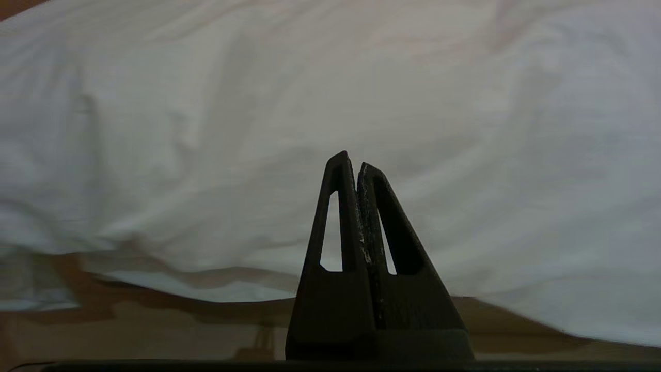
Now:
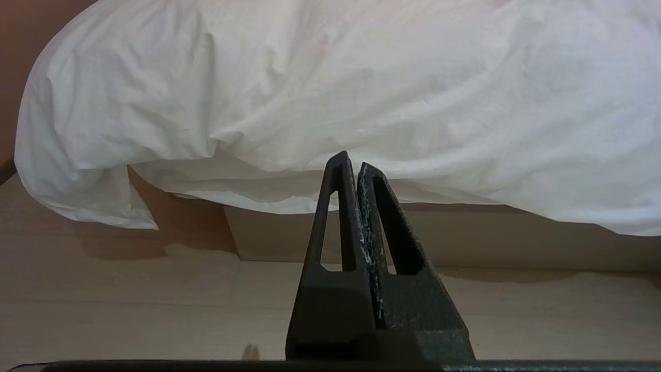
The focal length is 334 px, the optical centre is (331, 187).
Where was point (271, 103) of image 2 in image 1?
[178, 190]
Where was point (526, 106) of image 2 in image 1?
[535, 193]
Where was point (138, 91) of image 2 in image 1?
out of view
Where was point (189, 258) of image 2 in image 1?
[138, 319]
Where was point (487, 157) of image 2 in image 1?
[480, 260]
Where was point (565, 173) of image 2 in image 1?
[588, 281]
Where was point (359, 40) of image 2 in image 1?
[299, 101]
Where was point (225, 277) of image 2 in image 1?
[177, 345]
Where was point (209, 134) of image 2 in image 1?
[99, 230]
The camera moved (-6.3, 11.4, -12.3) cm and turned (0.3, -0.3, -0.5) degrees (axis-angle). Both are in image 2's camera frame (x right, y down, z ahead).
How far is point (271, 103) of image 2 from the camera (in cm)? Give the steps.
In image 1: (178, 190)
Lens distortion: small
Corrected for the turn = (178, 190) rotated by (-0.3, 0.3, 0.5) degrees = (180, 190)
Parallax in x = 180 - 271 = -91 px
Pixels from centre = 180 - 331 = -151 px
Depth = (focal length * move right - pixels from centre * move ahead) / parallax = (334 * (-6.3) - (-151) * (-12.3)) / (-91) = (-2104.2 - 1857.3) / (-91) = -3961.5 / (-91) = 43.5 cm
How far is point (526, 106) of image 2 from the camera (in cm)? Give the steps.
In image 1: (535, 193)
Lens distortion: small
Corrected for the turn = (535, 193) rotated by (-0.3, 0.3, 0.5) degrees = (537, 197)
Parallax in y = 197 - 106 = 91 px
Pixels from centre = 197 - 187 = 10 px
Depth = (focal length * move down - pixels from centre * move ahead) / parallax = (334 * 11.4 - 10 * (-12.3)) / 91 = (3807.6 - (-123)) / 91 = 3930.6 / 91 = 43.2 cm
